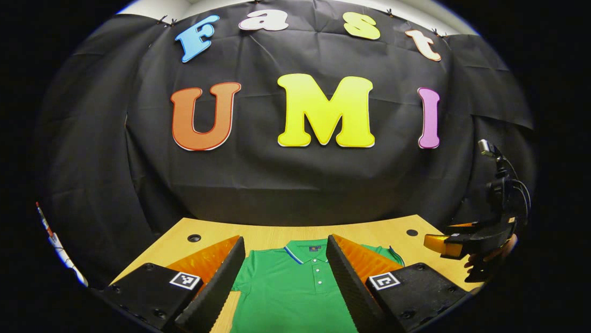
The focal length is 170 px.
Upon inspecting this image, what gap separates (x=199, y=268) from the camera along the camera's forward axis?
7.8 centimetres

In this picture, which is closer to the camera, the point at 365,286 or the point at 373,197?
the point at 365,286

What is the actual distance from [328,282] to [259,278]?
0.169 m

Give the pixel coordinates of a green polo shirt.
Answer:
(292, 301)

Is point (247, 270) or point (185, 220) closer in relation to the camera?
point (247, 270)

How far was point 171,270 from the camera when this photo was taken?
59 millimetres

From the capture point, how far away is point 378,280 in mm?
61

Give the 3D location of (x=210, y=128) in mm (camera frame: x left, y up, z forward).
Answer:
(301, 152, 540)

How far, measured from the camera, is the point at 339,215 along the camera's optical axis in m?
0.609

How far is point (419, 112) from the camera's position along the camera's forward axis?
0.517 m

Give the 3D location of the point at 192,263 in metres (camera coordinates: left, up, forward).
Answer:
(0.069, -0.074, 0.082)

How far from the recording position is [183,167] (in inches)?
21.78

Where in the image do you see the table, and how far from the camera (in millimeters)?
[270, 236], 537 millimeters

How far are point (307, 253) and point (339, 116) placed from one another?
0.501 meters

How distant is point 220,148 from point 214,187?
0.527 ft

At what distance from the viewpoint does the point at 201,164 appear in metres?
0.555

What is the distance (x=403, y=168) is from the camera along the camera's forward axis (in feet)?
1.835

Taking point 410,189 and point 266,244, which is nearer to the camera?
point 266,244

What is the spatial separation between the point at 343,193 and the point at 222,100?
0.568 metres
